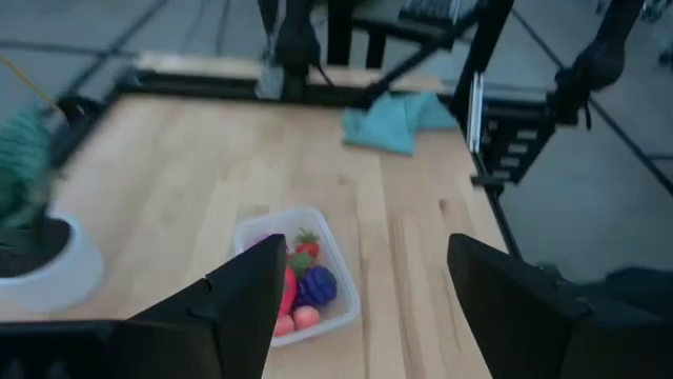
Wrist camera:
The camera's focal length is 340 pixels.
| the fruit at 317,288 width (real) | 0.046 m |
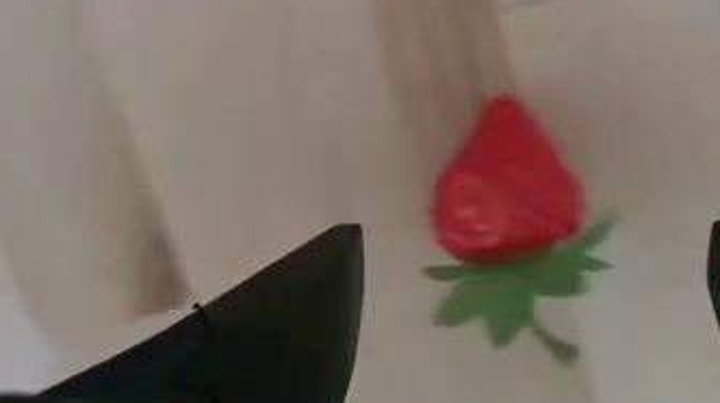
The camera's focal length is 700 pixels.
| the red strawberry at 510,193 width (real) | 0.029 m |
